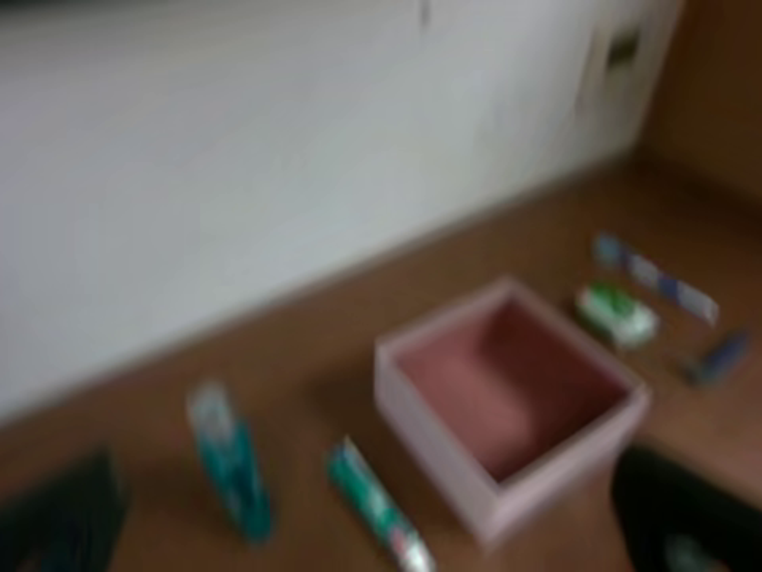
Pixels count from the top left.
how much do we shift the wrist sideways to center the fingers on the blue bottle seen at x=221, y=436
11.8 cm left or so.
How far left/right, up/down and in/out from the fingertips is the toothpaste tube seen at x=351, y=475?
Head 2.2 cm left, 32.5 cm down and 31.0 cm forward.
If the gripper moves 41 cm in the direction it points, is it still short of the blue bottle seen at x=221, y=436, or not?
no
